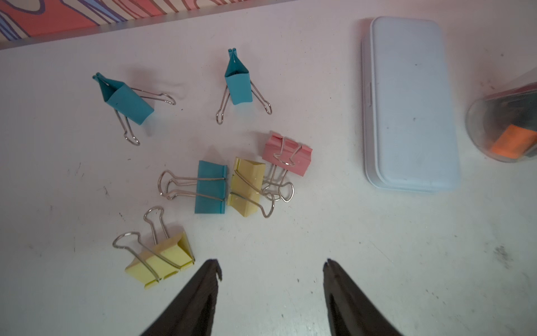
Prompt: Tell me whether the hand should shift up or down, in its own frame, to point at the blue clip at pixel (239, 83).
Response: up

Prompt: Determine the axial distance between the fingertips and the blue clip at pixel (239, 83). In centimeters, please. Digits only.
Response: 15.5

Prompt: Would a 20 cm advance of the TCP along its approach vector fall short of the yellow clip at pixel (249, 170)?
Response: No.

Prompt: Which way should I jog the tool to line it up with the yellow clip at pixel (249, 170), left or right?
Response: left

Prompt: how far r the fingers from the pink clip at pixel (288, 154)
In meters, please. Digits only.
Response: 0.122

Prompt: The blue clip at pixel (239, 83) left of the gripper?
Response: Yes.

